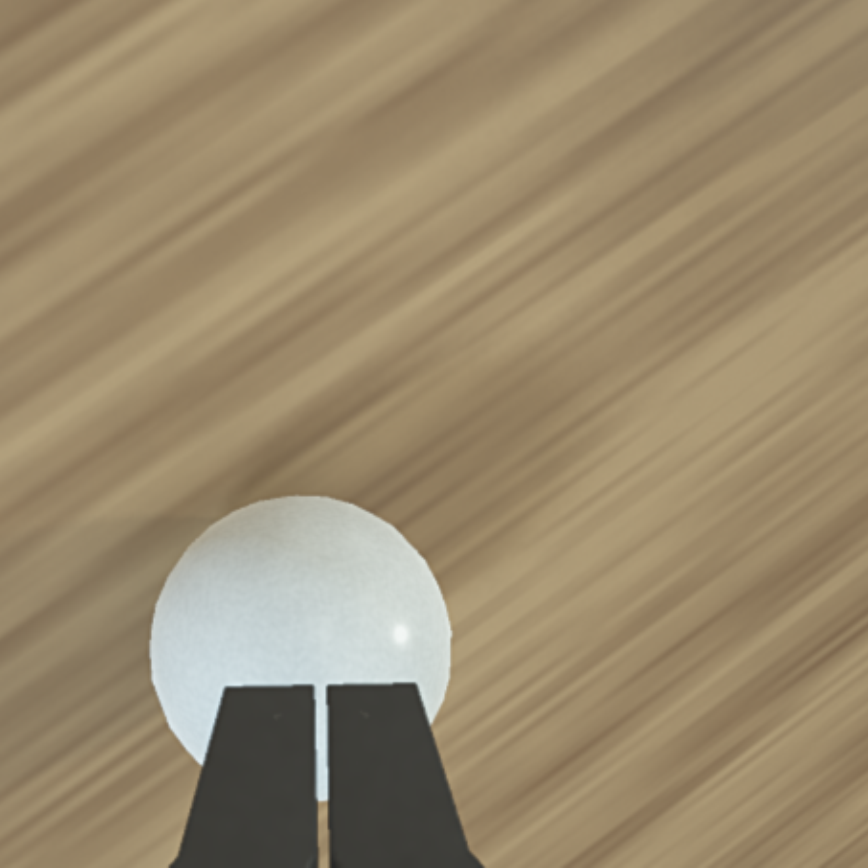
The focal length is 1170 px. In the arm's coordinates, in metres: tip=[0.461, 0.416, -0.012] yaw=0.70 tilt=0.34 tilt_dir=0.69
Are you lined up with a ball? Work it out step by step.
Ball: pixel (296, 614)
Going straight down, the gripper lands at: (159, 485)
Gap right in the picture ≈ 0.009 m
Gap up in the picture ≈ -0.003 m
Picture right, in the arm's axes = (cos(yaw), sin(yaw)) = (cos(0.70), sin(0.70)) = (0.765, 0.644)
Picture up, in the arm's axes = (-sin(yaw), cos(yaw)) = (-0.644, 0.765)
Move = gap right × picture right + gap up × picture up = 0.009 × (0.765, 0.644) + (-0.003) × (-0.644, 0.765) = (0.009, 0.004) m
New position = tip + move = (0.461, 0.416) + (0.009, 0.004) = (0.470, 0.420) m
Length of the move = √(0.009² + 0.004²) = 0.010 m
Lined up (within 0.02 m)? 0.010 < 0.02, so yes
